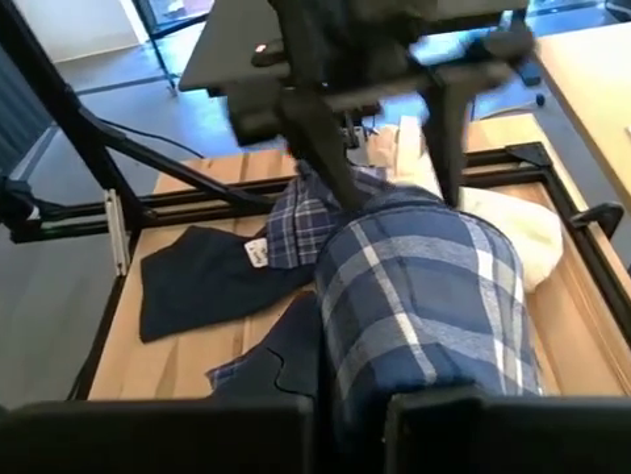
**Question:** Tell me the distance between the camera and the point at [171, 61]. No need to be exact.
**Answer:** 308 centimetres, roughly.

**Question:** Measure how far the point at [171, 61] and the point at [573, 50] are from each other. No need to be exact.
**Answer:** It's about 280 centimetres.

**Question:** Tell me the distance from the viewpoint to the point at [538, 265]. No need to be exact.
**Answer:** Estimated at 57 centimetres.

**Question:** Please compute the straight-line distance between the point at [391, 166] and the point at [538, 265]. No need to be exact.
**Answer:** 27 centimetres

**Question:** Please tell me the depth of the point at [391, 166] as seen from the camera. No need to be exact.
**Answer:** It's about 71 centimetres away.

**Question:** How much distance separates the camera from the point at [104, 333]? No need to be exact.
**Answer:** Close to 67 centimetres.

